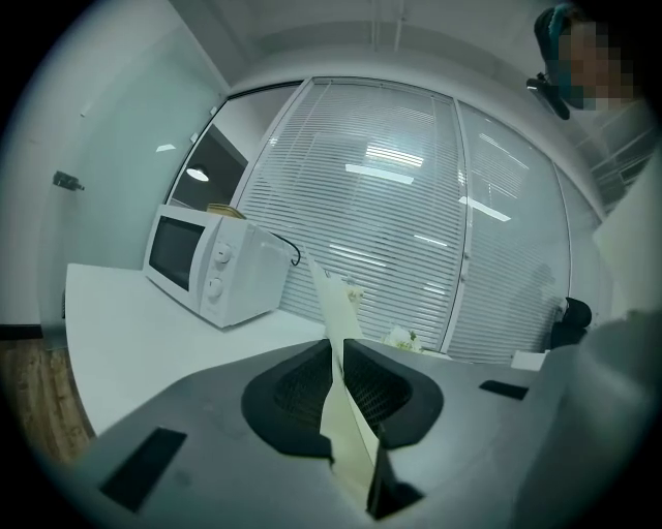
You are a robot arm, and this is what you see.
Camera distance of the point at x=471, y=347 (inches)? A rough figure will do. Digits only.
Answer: 20
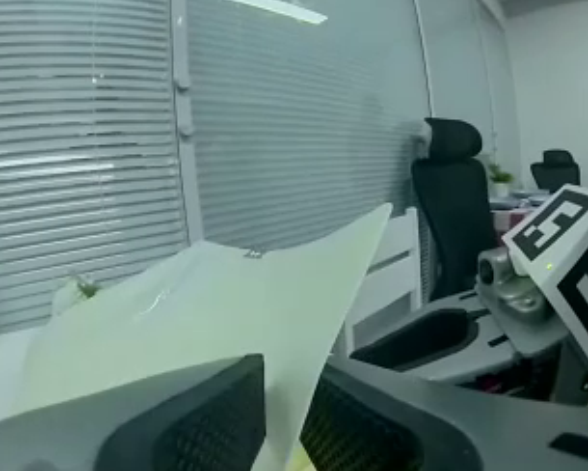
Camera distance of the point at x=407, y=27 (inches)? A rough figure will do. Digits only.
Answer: 41
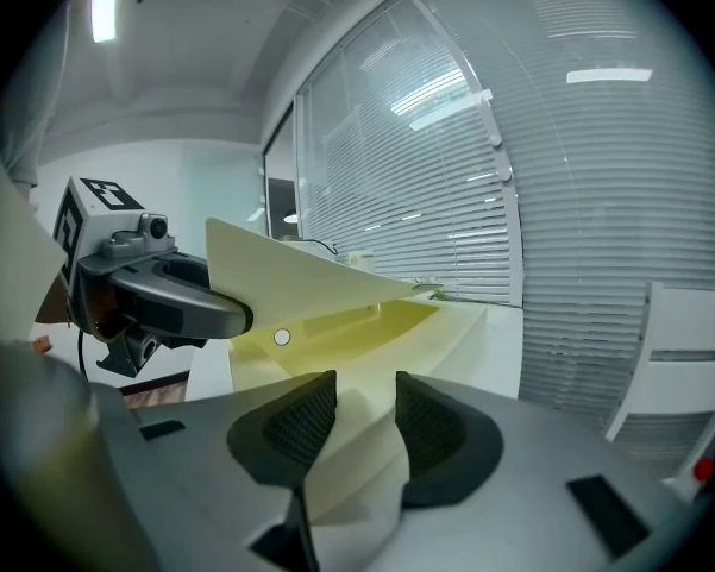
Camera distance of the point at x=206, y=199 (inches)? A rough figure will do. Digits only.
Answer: 54
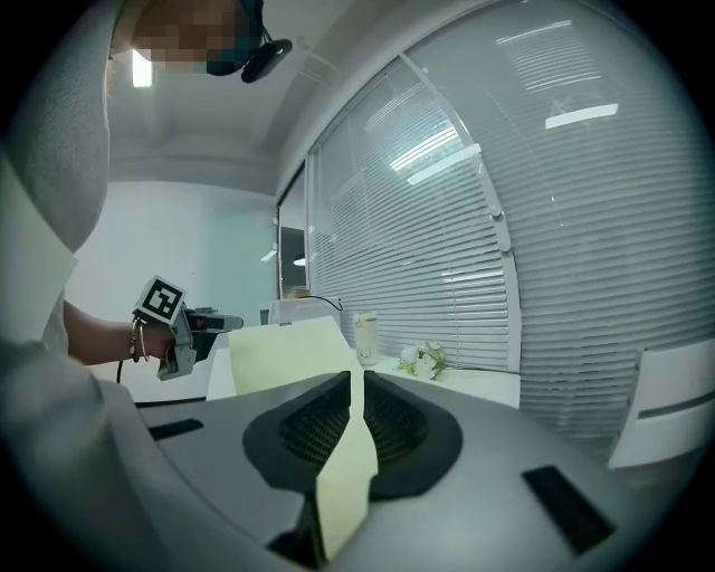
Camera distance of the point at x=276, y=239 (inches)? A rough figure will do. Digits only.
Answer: 76
